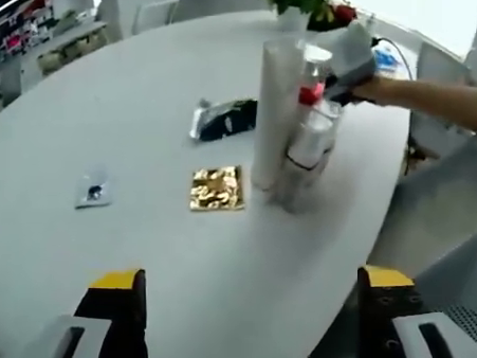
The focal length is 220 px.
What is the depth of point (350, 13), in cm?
101.6
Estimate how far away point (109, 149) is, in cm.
31.5
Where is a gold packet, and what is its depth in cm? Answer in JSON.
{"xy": [218, 188], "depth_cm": 27.6}
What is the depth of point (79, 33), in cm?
138.4
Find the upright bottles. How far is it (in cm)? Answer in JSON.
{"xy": [294, 131], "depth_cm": 18.8}
